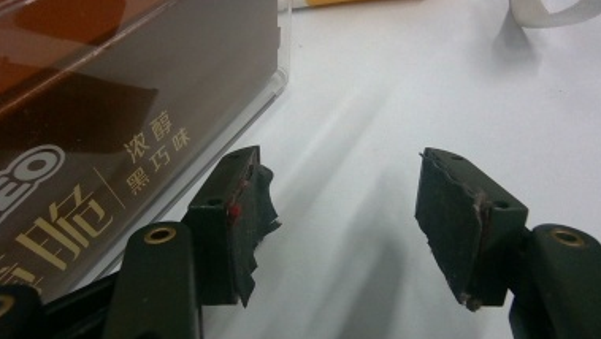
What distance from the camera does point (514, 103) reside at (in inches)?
6.23

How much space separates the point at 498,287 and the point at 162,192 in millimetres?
99

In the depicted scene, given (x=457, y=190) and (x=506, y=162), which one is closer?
(x=457, y=190)

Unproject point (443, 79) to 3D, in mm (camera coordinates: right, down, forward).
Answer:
(69, -44, 165)

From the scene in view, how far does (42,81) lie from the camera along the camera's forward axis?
0.213ft

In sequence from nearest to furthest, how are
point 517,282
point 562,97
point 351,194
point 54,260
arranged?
point 517,282 < point 54,260 < point 351,194 < point 562,97

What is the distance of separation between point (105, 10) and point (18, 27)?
16mm

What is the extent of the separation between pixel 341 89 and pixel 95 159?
0.347 feet

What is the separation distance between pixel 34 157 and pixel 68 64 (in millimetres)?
20

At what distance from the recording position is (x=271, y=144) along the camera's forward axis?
0.138m

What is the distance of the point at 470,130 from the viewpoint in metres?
0.148

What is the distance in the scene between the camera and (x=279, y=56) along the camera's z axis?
0.474ft

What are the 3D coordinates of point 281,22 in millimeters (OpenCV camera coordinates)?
(-7, -58, 134)

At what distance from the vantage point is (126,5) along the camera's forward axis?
0.073 meters

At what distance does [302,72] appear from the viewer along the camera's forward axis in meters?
0.161

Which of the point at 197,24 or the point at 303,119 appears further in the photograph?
the point at 303,119

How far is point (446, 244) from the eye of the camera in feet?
0.269

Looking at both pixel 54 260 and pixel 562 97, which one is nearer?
pixel 54 260

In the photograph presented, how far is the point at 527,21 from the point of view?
17.6cm

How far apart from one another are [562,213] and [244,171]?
123mm

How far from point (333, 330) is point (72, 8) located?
0.101 metres

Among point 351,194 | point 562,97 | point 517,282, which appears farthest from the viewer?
point 562,97

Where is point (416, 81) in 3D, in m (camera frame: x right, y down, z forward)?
(0.056, -0.042, 0.163)
